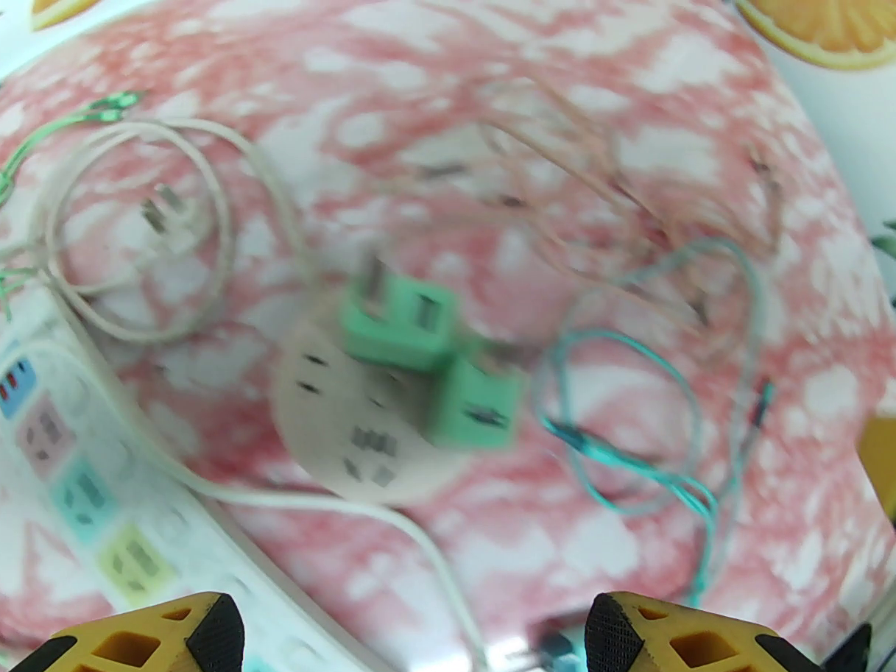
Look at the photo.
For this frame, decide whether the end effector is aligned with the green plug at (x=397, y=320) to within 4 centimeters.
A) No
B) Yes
B) Yes
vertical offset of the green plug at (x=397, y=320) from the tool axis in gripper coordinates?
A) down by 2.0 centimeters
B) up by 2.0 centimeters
B) up by 2.0 centimeters
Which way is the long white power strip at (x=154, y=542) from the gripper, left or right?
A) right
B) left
B) left
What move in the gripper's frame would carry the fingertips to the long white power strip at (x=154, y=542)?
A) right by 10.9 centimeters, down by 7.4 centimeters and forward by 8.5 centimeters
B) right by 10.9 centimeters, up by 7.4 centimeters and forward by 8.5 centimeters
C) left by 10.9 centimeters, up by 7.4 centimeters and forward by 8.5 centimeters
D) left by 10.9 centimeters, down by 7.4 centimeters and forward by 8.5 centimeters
D) left by 10.9 centimeters, down by 7.4 centimeters and forward by 8.5 centimeters
